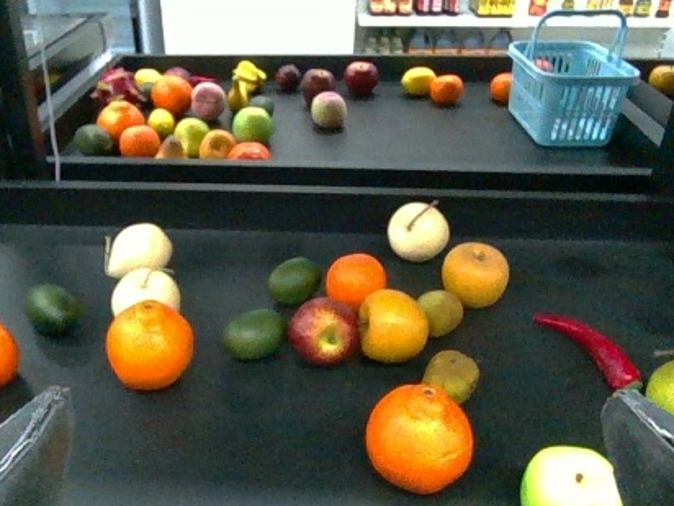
Q1. Tell me the distance from the viewpoint to the spot at pixel (x=264, y=56).
a: 0.969 meters
b: 0.537 meters
c: 1.752 meters
d: 0.297 meters
A1. c

Q2. Work out how far the spot at pixel (x=401, y=271) is from the camera's viewpoint.
a: 0.951 meters
b: 1.878 meters
A2. a

Q3. What's the z-distance of the spot at pixel (x=292, y=408) from the camera?
a: 0.691 meters
b: 5.108 meters
c: 2.622 meters
d: 1.346 meters
A3. a

Q4. Give me the difference in range between the spot at pixel (x=283, y=89) and the spot at pixel (x=602, y=302), the first being farther.
a: 1.459 meters
b: 2.752 meters
c: 0.773 meters
d: 5.190 meters
A4. c

Q5. Guess how far the spot at pixel (x=568, y=284) is from the lens.
a: 1.711 meters
b: 0.926 meters
c: 3.163 meters
d: 0.501 meters
A5. b

